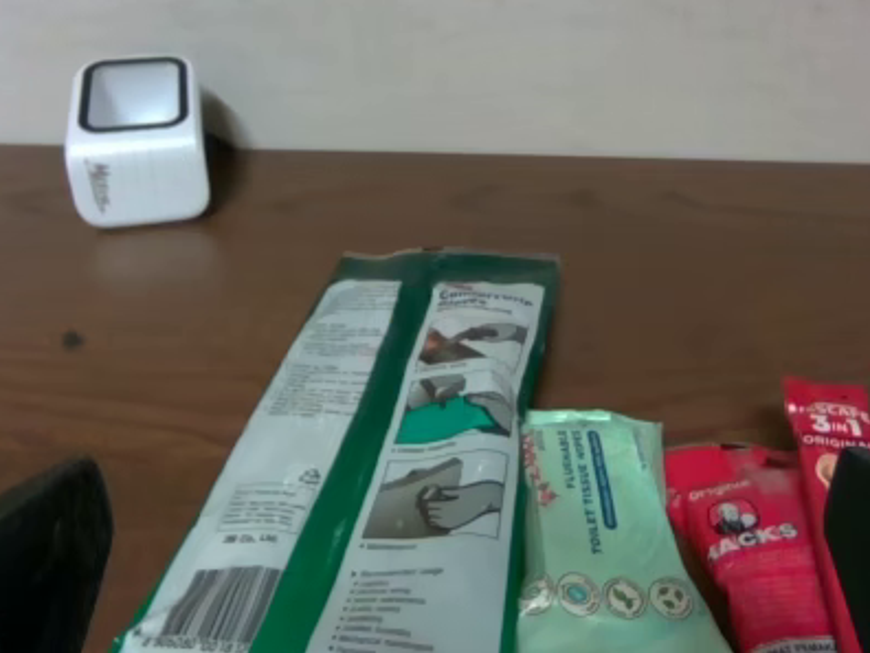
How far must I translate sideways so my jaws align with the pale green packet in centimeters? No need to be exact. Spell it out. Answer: Five centimetres to the right.
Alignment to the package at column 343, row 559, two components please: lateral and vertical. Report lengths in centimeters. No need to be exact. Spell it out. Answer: Four centimetres to the left, thirteen centimetres down.
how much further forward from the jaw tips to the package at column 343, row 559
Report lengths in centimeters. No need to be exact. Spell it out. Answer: Eleven centimetres.
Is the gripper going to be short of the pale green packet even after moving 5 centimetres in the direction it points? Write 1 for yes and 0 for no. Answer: 1
